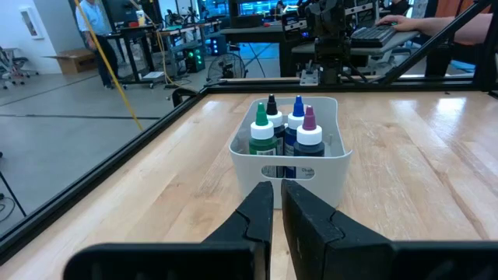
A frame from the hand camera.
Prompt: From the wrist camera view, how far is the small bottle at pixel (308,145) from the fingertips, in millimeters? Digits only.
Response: 181

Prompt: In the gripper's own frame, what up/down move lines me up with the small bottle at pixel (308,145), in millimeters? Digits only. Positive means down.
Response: 43

